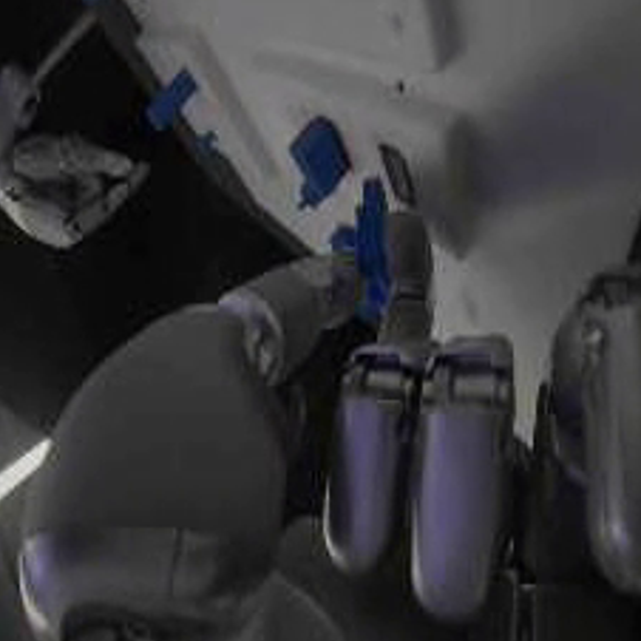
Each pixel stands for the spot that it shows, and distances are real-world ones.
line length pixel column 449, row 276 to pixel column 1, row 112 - 0.426 m
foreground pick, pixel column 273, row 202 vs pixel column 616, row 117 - pixel column 616, row 117
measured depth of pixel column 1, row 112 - 0.290 m
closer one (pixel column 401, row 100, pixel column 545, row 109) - pixel column 545, row 109
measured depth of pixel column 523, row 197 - 0.102 m
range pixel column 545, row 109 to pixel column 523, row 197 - 0.029 m
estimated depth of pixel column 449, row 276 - 0.180 m
